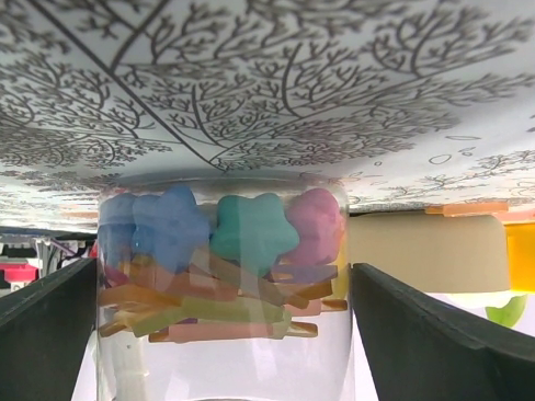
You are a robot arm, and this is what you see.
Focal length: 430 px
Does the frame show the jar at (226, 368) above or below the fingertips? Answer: below
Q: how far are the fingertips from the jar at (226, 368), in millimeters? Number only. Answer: 44
